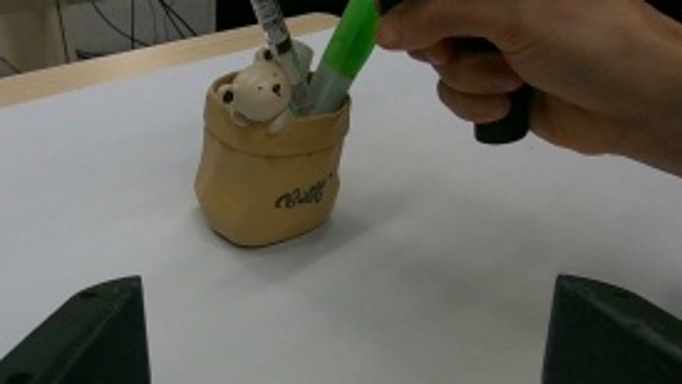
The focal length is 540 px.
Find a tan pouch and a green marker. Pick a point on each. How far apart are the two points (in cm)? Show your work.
Tan pouch: at (266, 177), depth ≈ 27.5 cm
Green marker: at (350, 45), depth ≈ 27.6 cm
Difference across the image ≈ 8.1 cm
Depth difference = 27.6 - 27.5 = 0.1 cm
Distance = sqrt(difference across the image^2 + depth difference^2) = sqrt(8.1^2 + 0.1^2) = 8.1 cm
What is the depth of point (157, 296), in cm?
27.2
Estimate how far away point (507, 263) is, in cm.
32.3
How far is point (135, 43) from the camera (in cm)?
205.3
